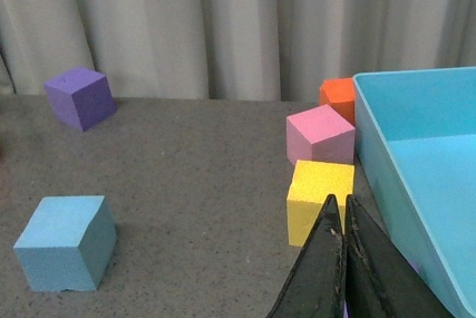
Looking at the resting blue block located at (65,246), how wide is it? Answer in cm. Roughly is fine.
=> 8 cm
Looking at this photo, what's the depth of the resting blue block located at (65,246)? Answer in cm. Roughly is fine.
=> 36 cm
